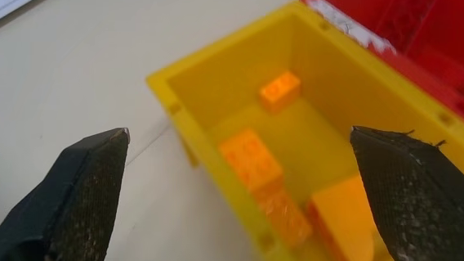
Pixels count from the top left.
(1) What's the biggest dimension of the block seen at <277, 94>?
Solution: 1.4 in
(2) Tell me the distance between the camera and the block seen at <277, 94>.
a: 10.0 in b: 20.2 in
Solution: a
